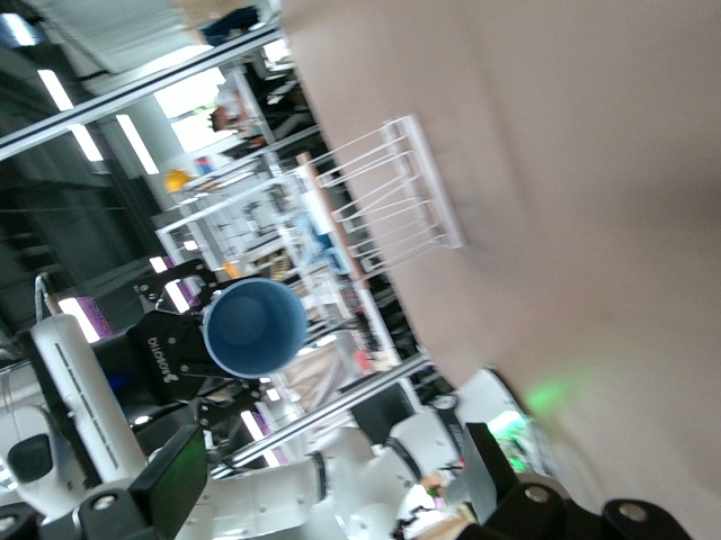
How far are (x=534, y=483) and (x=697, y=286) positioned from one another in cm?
30.3

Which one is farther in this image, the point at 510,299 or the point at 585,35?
the point at 510,299

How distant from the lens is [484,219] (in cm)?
62.5

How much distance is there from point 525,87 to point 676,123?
154 millimetres

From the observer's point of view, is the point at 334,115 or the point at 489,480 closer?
the point at 489,480

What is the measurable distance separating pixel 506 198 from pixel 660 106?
25.2 centimetres

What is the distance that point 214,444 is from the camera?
33.2 cm

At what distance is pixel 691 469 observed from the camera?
43.8 centimetres

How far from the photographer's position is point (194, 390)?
35.4cm

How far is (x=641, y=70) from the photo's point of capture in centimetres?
28.6

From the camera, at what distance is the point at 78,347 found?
325 millimetres

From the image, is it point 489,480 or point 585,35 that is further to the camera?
point 585,35

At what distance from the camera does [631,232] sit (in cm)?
36.3

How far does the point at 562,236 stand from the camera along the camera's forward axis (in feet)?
1.518

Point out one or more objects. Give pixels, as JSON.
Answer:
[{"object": "rack", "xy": [394, 197]}]

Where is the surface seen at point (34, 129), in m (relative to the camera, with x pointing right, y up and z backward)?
(-0.912, 0.394, -1.197)

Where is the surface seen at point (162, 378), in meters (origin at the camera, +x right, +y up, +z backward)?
(-0.164, -0.087, -0.354)

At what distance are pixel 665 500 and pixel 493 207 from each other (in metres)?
0.408
